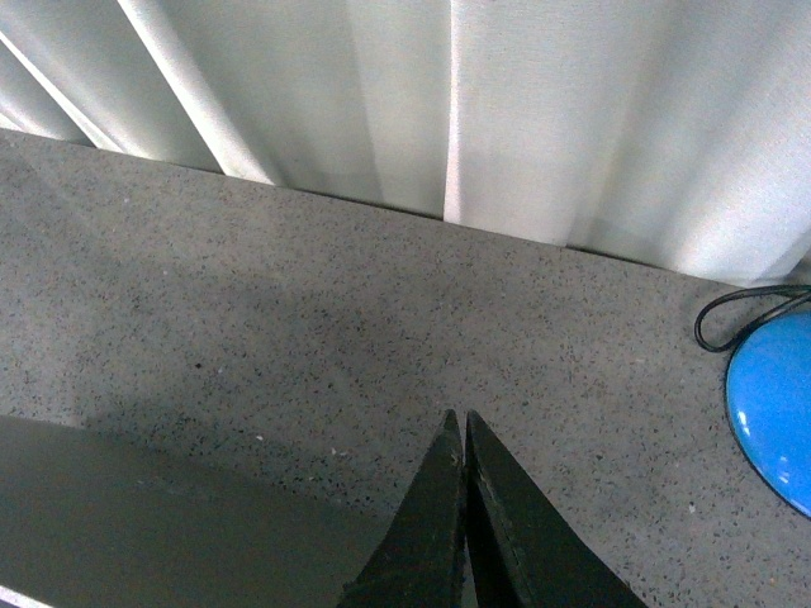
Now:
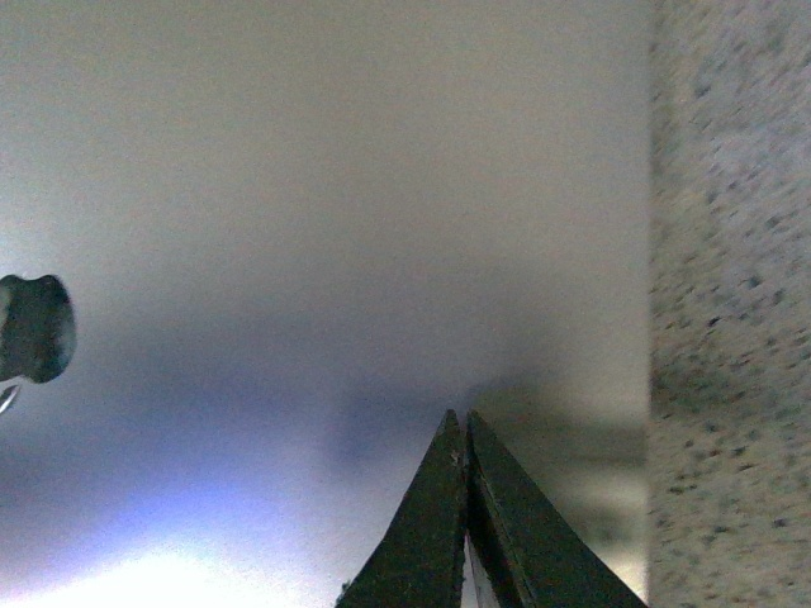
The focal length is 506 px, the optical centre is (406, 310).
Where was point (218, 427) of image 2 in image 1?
out of view
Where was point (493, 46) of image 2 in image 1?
out of view
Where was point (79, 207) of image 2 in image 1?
out of view
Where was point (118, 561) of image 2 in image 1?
out of view
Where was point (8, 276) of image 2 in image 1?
out of view
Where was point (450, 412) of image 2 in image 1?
on the gripper
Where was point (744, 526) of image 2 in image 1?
out of view
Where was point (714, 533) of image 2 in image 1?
out of view
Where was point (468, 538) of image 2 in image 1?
on the gripper
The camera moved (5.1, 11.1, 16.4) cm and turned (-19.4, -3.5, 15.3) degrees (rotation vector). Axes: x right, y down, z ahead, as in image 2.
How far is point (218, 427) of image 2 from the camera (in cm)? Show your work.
Match in image 1: out of view, so can't triangulate
Depth ≈ 10.9 cm
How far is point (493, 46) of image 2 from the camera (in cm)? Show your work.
Match in image 1: out of view, so can't triangulate
Depth ≈ 11.3 cm
